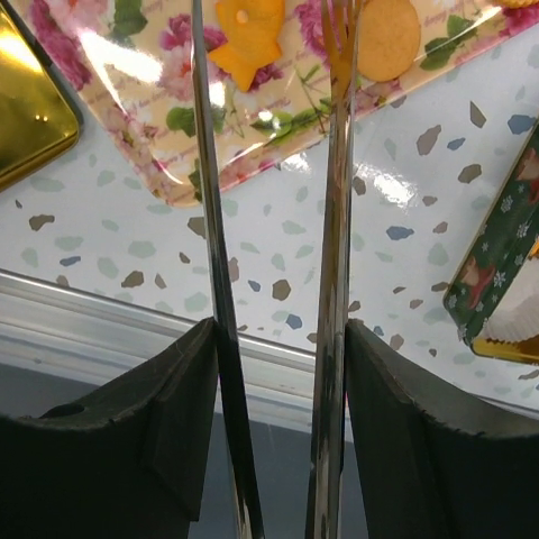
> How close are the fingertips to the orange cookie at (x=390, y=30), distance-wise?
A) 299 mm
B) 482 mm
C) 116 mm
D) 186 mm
D) 186 mm
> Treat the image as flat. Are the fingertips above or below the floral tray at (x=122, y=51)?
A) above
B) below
B) below
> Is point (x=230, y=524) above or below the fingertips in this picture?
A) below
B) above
A) below
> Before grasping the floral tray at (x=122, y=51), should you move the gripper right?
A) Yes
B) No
B) No
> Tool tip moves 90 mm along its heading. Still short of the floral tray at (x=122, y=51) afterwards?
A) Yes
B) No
A) Yes
